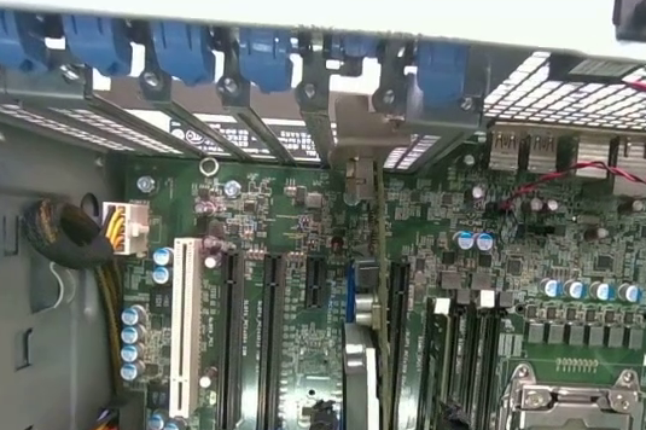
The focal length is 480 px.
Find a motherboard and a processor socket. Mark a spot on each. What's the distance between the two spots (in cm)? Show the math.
Motherboard: at (527, 311), depth ≈ 24.1 cm
Processor socket: at (551, 425), depth ≈ 24.4 cm
Offset in the image plane ≈ 6.1 cm
Depth offset = 24.4 − 24.1 = 0.3 cm
Distance = √(offset in the image plane² + depth offset²) = √(6.1² + 0.3²) = 6.1 cm
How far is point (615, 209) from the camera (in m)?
0.238
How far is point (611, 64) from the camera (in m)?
0.095
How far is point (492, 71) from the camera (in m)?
0.132
